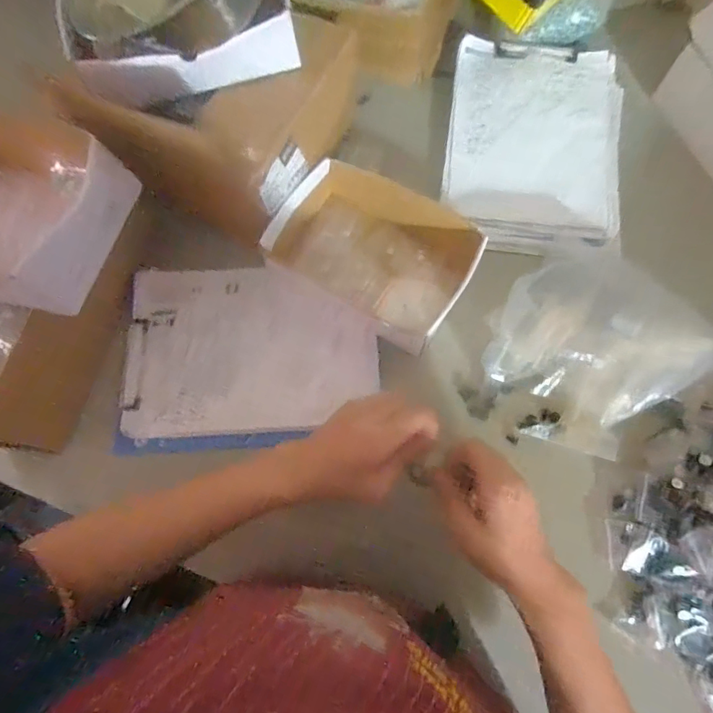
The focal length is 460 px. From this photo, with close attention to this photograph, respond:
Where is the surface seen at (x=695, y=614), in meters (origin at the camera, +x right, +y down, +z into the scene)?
(0.334, 0.254, 0.454)

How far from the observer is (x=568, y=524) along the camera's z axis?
50.0cm

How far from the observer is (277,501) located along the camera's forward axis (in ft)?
1.327

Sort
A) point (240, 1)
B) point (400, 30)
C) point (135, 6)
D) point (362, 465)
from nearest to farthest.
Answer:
1. point (362, 465)
2. point (240, 1)
3. point (135, 6)
4. point (400, 30)

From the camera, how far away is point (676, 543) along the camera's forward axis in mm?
459

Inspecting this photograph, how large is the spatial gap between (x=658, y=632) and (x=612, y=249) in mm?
426

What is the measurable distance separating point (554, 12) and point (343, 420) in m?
0.661

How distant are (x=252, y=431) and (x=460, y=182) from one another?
0.422 m

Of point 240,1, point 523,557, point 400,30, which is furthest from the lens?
point 400,30

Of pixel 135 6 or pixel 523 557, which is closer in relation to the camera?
pixel 523 557

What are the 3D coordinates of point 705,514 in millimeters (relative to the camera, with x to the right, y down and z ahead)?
(345, 156, 456)

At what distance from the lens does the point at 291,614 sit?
0.302 m

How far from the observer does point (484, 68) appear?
661mm

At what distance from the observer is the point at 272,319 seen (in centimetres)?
56.8

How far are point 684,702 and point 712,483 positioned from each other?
0.210m

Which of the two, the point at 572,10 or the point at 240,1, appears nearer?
the point at 240,1

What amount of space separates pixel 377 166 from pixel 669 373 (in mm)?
491

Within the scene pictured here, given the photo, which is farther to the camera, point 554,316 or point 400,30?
point 400,30

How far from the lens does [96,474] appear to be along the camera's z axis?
55.8 centimetres

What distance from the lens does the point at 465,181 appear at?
2.029ft

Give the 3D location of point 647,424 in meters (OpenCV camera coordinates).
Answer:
(0.329, 0.077, 0.522)

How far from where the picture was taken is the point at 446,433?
53.5 centimetres

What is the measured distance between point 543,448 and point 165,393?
1.446ft
